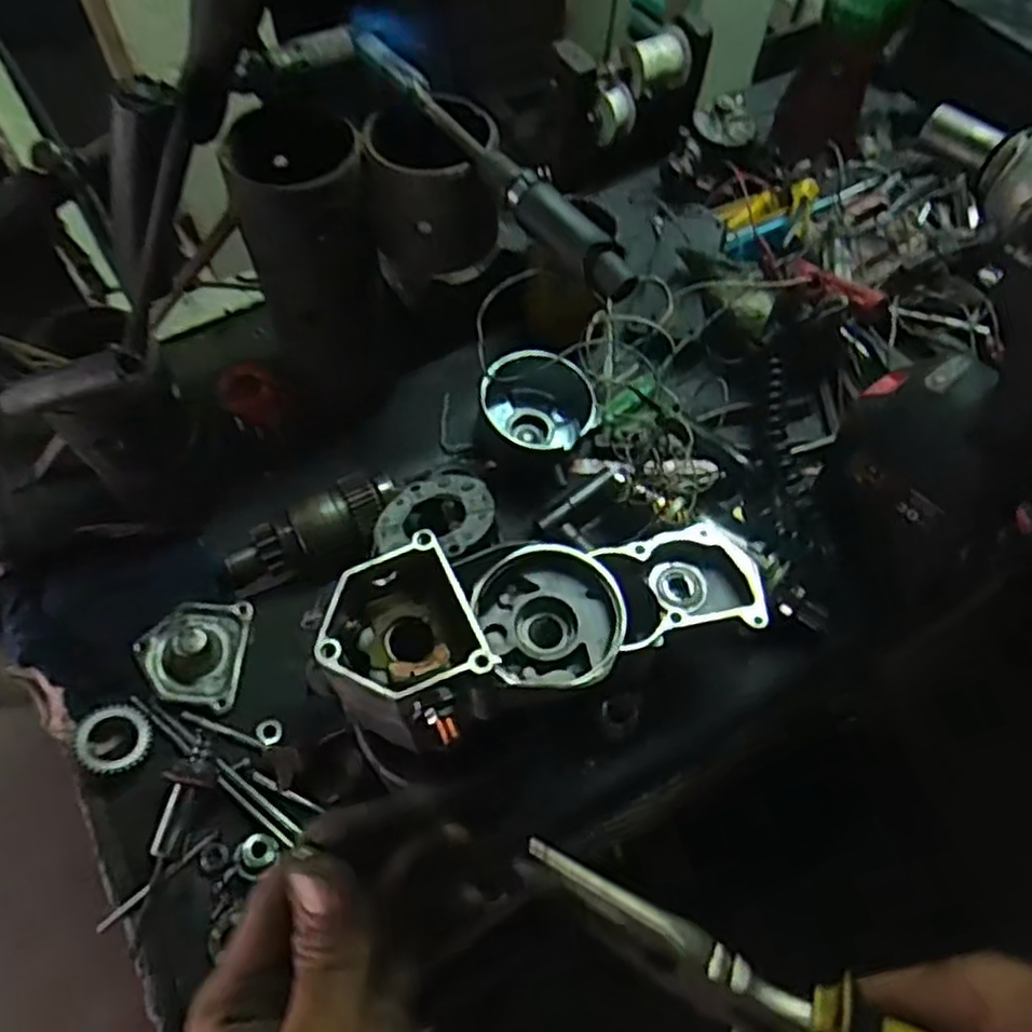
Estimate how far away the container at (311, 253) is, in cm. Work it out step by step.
Edge pixels: (277, 104), (343, 402)
True size ≈ 22.9 cm
Size in the image = √((343 - 277)² + (402 - 104)²) = 305 px
Focal length ≈ 800 px
Depth = focal length × true size / size in the image = 800 × 22.9 / 305 = 60.1 cm
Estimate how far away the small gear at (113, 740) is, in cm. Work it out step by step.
Edge pixels: (72, 740), (153, 740)
True size ≈ 5.4 cm
Size in the image = 153 - 72 = 81 px
Depth = focal length × true size / size in the image = 800 × 5.4 / 81 = 53.3 cm
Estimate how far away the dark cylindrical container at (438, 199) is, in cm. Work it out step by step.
Edge pixels: (444, 95), (443, 275)
True size ≈ 12.3 cm
Size in the image = √((444 - 443)² + (275 - 95)²) = 180 px
Depth = focal length × true size / size in the image = 800 × 12.3 / 180 = 54.7 cm
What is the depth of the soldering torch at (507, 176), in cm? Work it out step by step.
Edge pixels: (352, 45), (630, 291)
True size ≈ 22.7 cm
Size in the image = √((630 - 352)² + (291 - 45)²) = 371 px
Depth = focal length × true size / size in the image = 800 × 22.7 / 371 = 48.9 cm
